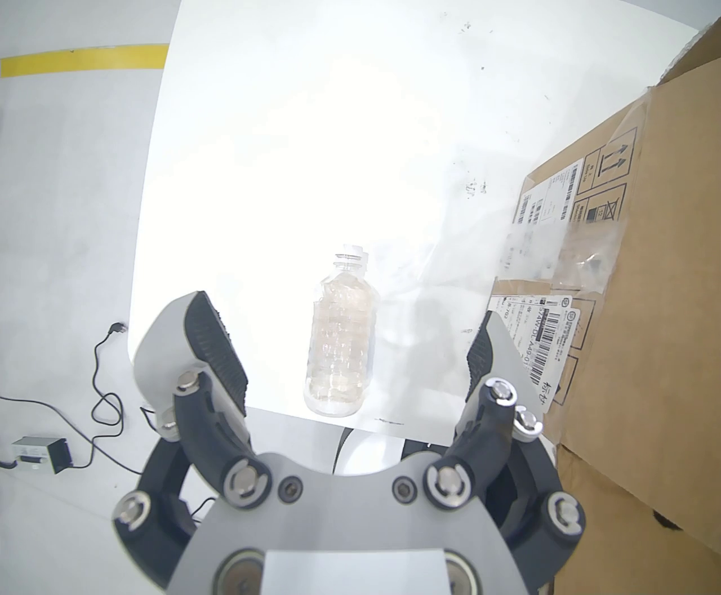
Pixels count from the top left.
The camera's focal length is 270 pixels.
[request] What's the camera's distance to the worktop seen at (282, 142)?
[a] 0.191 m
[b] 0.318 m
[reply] [b]
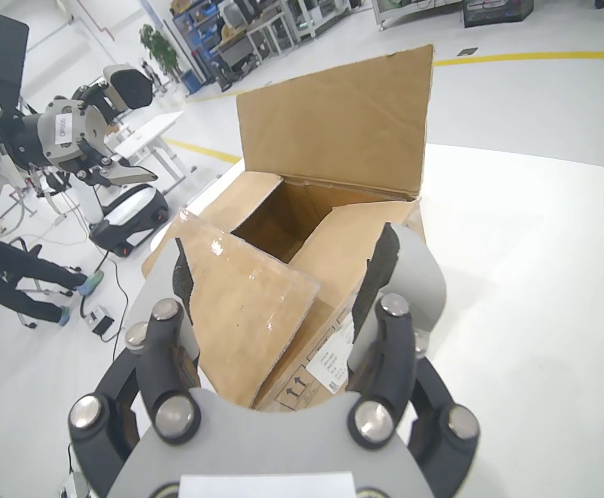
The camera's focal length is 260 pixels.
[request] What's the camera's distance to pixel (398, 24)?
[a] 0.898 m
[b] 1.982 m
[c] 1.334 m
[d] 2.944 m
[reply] [d]
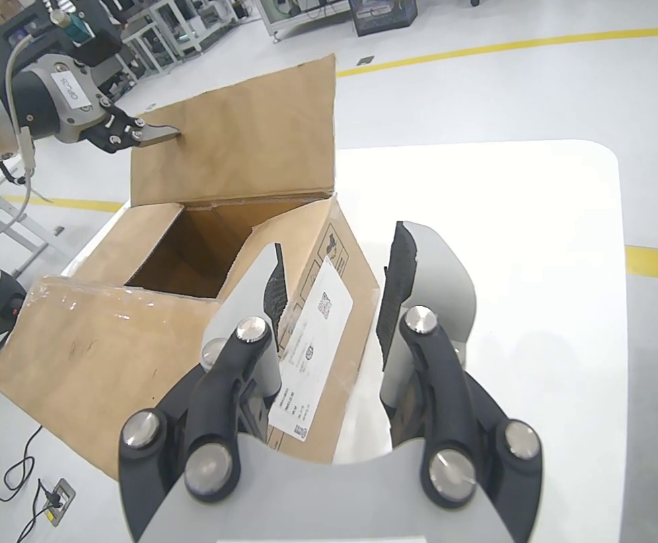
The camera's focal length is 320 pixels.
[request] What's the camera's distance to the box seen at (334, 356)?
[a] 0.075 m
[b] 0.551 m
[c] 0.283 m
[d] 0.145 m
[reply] [c]
